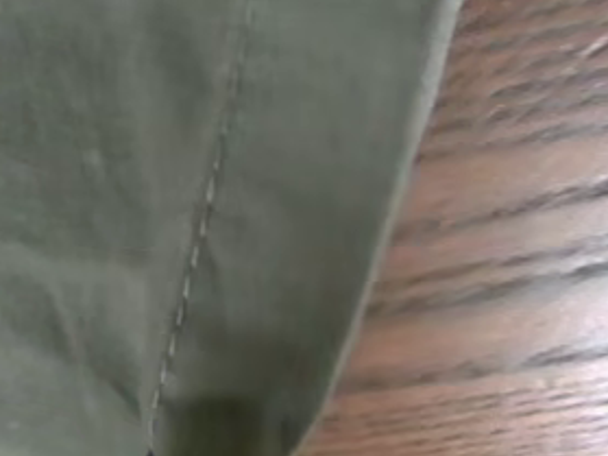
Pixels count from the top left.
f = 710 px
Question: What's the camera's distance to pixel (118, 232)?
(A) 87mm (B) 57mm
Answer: A

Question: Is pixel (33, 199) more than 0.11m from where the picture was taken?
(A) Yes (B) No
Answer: B

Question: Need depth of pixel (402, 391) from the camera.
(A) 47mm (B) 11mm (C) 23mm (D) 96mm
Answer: D

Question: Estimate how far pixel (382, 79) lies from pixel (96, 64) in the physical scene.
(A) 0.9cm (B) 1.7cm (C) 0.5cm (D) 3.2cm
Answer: D

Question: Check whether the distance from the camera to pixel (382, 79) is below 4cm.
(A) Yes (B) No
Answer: B

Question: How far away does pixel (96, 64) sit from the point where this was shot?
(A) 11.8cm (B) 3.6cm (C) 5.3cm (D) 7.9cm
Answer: D

